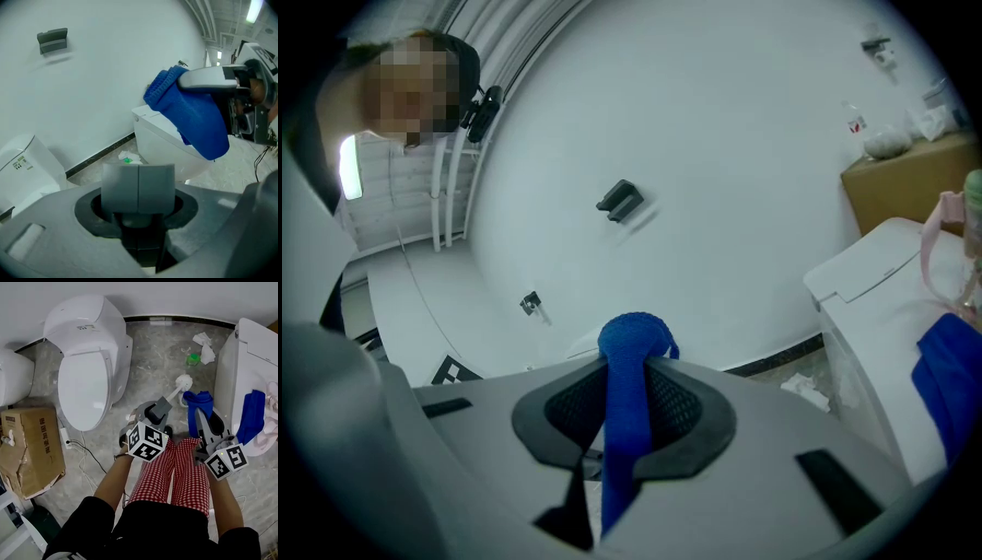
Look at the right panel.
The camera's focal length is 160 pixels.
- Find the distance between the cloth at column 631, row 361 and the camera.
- 95 millimetres
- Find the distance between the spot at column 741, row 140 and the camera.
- 437 millimetres
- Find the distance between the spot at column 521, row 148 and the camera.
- 900 millimetres
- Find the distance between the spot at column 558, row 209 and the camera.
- 902 millimetres
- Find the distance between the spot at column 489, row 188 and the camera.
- 1235 millimetres
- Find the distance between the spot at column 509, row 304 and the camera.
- 1618 millimetres
